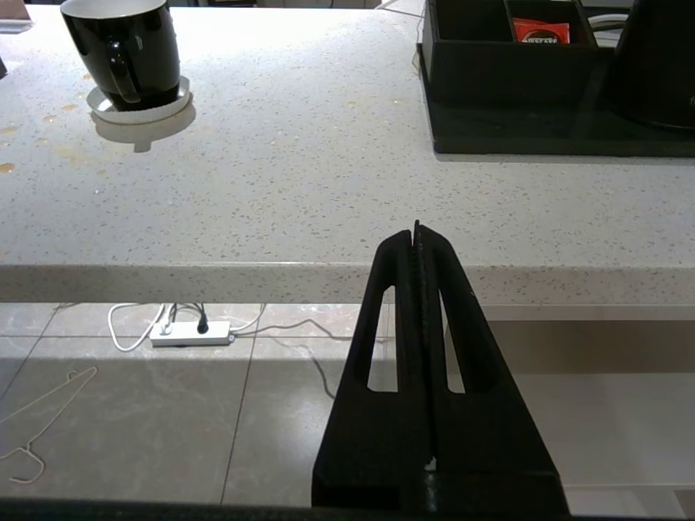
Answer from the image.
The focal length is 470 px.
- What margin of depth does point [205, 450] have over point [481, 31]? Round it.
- 60 centimetres
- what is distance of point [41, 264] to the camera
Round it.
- 30 centimetres
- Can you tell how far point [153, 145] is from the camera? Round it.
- 40 centimetres
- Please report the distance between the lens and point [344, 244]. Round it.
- 31 centimetres
